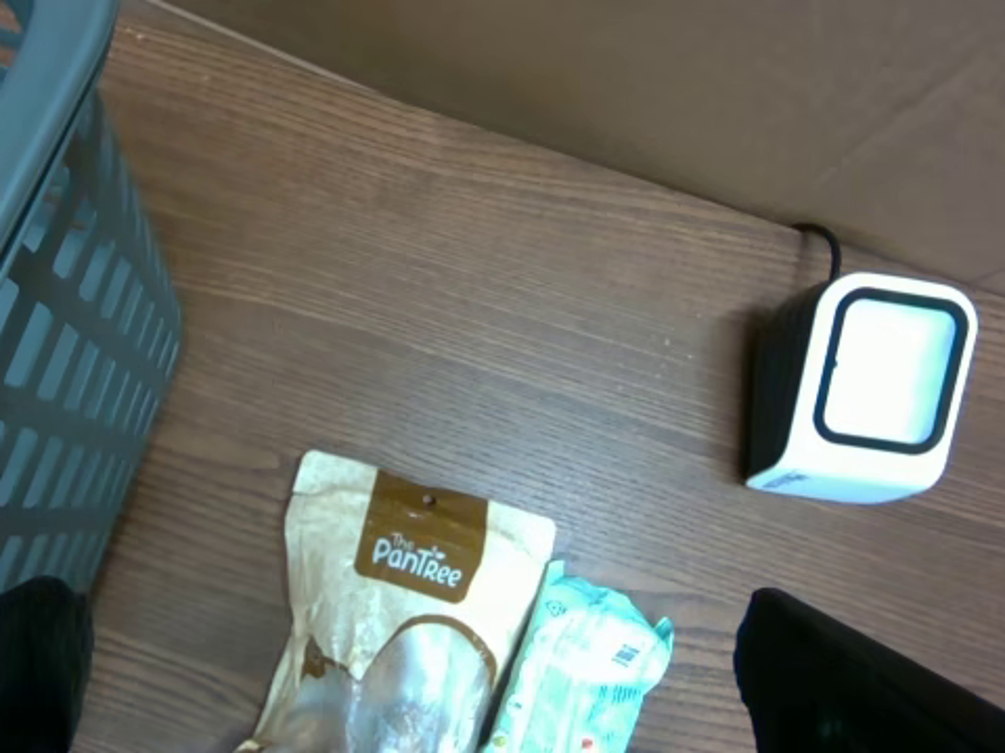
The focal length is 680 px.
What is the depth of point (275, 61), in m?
0.466
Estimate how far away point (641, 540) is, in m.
0.410
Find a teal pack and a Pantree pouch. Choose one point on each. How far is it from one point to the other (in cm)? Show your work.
Teal pack: pixel (595, 655), depth: about 37.3 cm
Pantree pouch: pixel (417, 557), depth: about 36.8 cm
Offset in the image plane: about 11.3 cm
Depth offset = 37.3 - 36.8 = 0.5 cm
Distance = sqrt(offset in the image plane^2 + depth offset^2) = sqrt(11.3^2 + 0.5^2) = 11.3 cm
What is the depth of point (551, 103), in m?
0.430
